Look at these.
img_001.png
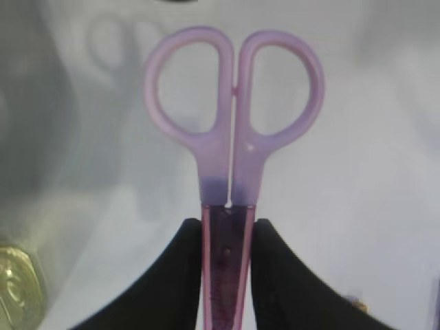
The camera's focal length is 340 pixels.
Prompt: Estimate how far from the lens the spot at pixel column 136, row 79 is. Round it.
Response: Estimated at 0.23m.

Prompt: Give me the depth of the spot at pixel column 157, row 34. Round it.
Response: 0.24m, roughly.

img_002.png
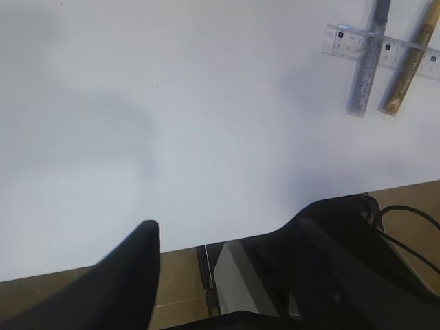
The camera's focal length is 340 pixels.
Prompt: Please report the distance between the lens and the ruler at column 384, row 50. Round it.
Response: Depth: 0.34m.

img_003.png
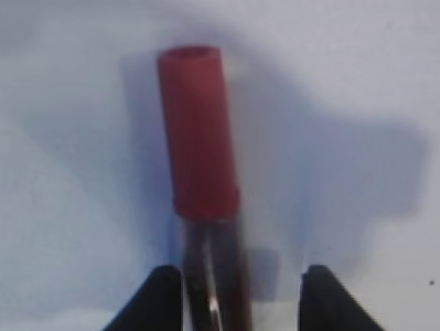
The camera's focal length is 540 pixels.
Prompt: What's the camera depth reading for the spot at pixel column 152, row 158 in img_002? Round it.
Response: Estimated at 0.33m.

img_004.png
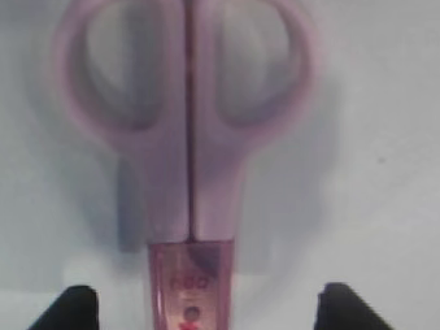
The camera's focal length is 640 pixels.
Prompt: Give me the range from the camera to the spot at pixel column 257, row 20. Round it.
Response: 0.13m from the camera.

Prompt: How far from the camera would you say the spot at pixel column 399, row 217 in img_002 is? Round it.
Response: The camera is 1.15m from the spot at pixel column 399, row 217 in img_002.

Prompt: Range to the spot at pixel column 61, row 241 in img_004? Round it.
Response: 0.14m or so.

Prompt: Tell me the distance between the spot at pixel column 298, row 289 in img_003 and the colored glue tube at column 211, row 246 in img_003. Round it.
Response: Around 0.03m.

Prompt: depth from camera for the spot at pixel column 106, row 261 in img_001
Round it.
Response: Maybe 0.23m.

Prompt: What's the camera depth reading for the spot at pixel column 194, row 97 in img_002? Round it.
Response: 0.33m or so.

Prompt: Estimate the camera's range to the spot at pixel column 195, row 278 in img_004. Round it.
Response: Somewhere near 0.14m.

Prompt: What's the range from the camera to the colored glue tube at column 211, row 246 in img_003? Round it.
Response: Somewhere near 0.11m.

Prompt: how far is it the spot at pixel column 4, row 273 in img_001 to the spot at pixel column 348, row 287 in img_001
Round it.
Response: Around 0.24m.

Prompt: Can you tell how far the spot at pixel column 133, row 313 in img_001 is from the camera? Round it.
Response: It's roughly 0.07m from the lens.

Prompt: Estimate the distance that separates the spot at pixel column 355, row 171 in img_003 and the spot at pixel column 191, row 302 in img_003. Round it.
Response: roughly 0.05m

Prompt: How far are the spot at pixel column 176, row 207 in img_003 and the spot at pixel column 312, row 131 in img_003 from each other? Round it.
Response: 0.03m

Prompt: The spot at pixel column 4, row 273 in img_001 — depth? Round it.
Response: About 0.22m.

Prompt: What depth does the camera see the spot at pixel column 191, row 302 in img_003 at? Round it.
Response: The spot at pixel column 191, row 302 in img_003 sits about 0.12m away.

